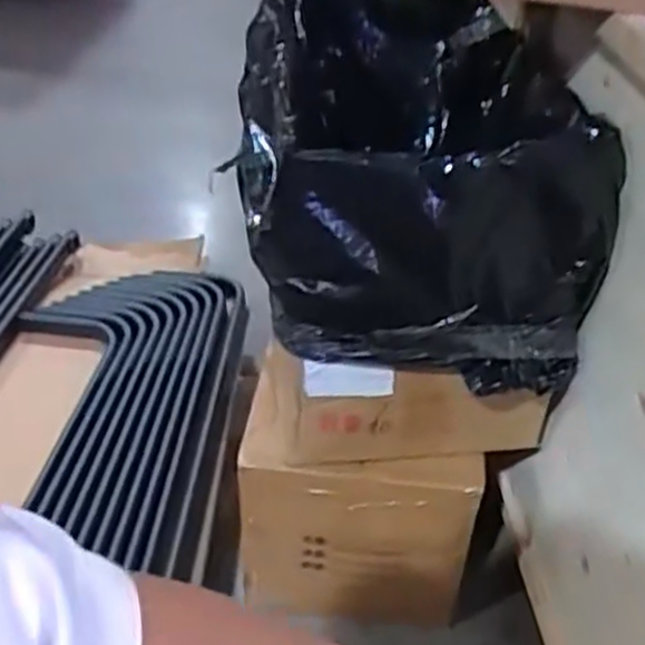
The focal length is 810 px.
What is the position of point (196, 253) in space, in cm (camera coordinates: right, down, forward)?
(-26.5, -14.5, 175.5)

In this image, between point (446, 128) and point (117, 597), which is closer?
point (117, 597)

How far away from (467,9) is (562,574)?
2.571 feet

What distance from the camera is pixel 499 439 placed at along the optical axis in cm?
101.0

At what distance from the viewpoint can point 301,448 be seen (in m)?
1.012

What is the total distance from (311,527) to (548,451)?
34.2cm

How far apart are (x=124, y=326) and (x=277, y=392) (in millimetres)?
432

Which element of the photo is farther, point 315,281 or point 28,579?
point 315,281

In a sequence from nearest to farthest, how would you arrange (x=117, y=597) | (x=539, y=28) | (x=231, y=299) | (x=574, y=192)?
(x=117, y=597) < (x=574, y=192) < (x=539, y=28) < (x=231, y=299)

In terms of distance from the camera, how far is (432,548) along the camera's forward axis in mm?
1065

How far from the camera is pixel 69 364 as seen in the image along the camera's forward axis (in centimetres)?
149.3

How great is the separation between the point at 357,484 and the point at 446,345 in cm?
23.3

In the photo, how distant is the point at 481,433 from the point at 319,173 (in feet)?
1.358

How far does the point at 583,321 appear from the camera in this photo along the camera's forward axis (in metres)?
0.906

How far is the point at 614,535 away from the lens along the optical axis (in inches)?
34.76

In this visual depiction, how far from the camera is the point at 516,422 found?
0.987 m

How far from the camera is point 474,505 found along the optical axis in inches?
39.38

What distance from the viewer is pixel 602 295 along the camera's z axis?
879 millimetres

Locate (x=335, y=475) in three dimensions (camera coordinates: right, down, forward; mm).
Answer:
(17, 193, 1012)

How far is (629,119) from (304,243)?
34.8 cm

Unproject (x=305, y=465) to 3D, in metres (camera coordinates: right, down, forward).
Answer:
(-0.021, 0.182, 1.026)

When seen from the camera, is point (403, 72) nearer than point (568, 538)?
No

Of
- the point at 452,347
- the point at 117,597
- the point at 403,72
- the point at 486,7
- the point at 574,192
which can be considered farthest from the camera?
the point at 403,72
